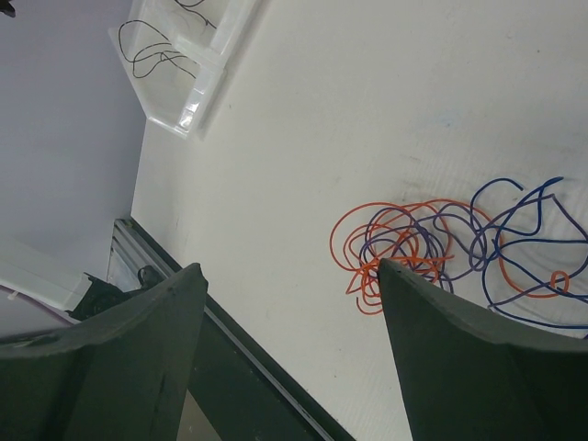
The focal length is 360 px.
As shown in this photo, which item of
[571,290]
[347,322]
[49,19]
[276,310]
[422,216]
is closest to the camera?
[571,290]

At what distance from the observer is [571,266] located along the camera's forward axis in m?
0.225

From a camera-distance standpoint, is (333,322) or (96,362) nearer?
(96,362)

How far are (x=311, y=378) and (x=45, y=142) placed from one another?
65.8 centimetres

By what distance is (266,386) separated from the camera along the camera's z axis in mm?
431

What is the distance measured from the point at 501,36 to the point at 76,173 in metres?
0.765

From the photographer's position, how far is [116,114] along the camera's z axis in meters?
0.738

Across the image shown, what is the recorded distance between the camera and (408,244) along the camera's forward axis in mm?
305

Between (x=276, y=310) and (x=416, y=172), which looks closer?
(x=416, y=172)

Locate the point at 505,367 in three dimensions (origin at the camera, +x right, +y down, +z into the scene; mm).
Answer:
(36, 24, 61)

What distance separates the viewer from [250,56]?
18.51 inches

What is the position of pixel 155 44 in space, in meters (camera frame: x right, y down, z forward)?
(-0.205, -0.266, 0.522)

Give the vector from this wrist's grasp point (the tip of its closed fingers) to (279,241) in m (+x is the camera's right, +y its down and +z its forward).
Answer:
(-0.017, 0.001, 0.274)

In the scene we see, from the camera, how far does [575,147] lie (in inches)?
8.86

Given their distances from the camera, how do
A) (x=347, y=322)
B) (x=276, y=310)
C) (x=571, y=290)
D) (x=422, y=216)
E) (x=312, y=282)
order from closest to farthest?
(x=571, y=290) < (x=422, y=216) < (x=347, y=322) < (x=312, y=282) < (x=276, y=310)

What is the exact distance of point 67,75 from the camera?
2.164ft

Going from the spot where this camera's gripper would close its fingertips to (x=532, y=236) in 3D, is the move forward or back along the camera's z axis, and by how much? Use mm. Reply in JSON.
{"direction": "forward", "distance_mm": 91}

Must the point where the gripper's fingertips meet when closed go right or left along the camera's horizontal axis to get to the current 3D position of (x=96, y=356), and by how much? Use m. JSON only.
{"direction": "left", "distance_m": 0.037}

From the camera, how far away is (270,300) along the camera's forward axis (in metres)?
0.432

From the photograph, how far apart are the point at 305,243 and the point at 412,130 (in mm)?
161

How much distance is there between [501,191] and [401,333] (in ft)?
0.607

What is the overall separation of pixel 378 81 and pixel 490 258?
0.184m

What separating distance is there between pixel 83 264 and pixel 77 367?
0.874m

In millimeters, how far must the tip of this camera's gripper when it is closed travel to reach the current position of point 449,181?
188

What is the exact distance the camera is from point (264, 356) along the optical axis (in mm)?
440

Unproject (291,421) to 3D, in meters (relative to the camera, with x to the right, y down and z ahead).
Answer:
(-0.004, 0.219, 0.398)

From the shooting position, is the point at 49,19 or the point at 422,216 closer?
the point at 422,216
